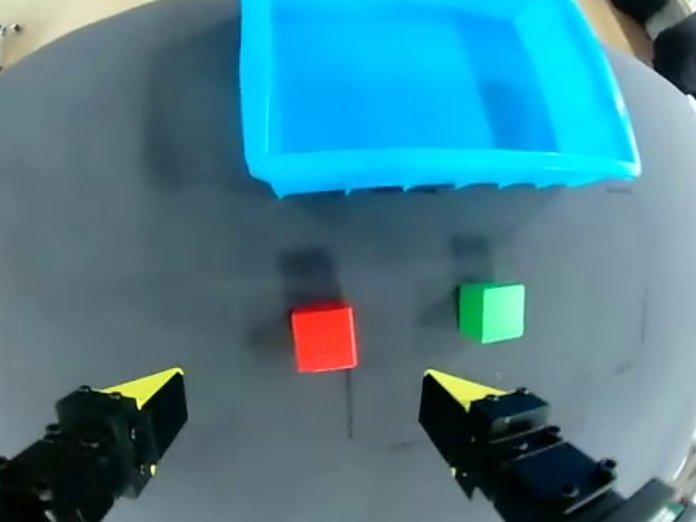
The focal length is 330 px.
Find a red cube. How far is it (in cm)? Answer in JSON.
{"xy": [323, 336], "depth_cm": 15.2}
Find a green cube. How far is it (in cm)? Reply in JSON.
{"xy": [490, 309], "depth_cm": 15.0}
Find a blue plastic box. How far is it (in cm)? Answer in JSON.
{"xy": [426, 167], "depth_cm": 11.3}
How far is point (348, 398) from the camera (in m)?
0.18
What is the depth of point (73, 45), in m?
0.19
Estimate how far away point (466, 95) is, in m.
0.18
